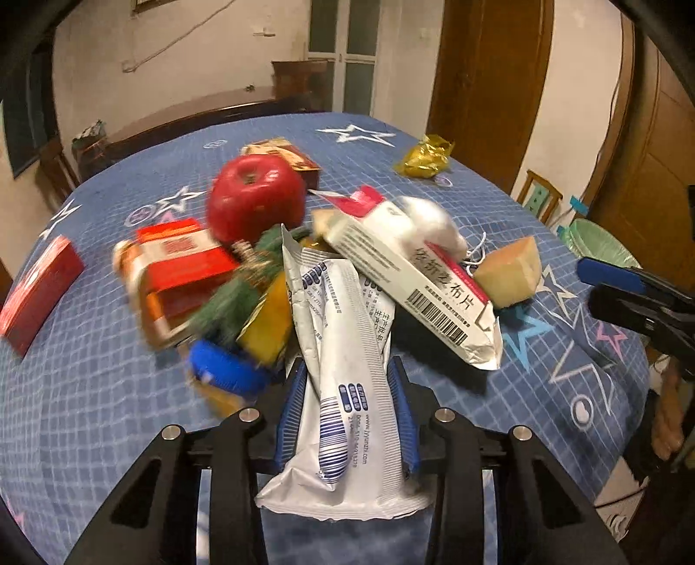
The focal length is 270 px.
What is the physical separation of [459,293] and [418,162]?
0.225m

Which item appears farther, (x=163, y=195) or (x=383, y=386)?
(x=163, y=195)

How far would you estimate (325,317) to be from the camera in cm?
10.4

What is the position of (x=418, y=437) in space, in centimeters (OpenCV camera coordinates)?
(2.1, 4.2, 7.0)

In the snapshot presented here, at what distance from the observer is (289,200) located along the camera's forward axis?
16.8 cm

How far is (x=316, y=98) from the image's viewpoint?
5.329 feet

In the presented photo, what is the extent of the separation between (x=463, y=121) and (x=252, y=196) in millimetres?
2094

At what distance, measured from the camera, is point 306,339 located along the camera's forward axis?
0.331ft

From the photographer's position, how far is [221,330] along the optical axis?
10.5cm

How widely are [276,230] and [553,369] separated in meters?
0.213

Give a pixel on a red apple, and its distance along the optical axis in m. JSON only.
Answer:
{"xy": [256, 196], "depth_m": 0.156}

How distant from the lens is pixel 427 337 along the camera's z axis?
0.513 feet

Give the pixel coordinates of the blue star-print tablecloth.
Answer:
[108, 391]

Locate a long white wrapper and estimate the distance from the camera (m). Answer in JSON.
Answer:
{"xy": [343, 368], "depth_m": 0.090}

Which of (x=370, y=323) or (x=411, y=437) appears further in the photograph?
(x=370, y=323)

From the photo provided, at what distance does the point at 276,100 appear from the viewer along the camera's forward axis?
75.7cm

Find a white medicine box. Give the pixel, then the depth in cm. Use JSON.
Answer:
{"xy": [413, 291], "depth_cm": 13.1}

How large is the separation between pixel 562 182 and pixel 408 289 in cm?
144.6

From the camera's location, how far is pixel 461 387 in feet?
0.446

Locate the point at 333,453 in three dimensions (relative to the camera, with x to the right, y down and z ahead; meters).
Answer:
(-0.004, 0.048, 0.070)

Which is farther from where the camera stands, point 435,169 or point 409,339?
point 435,169
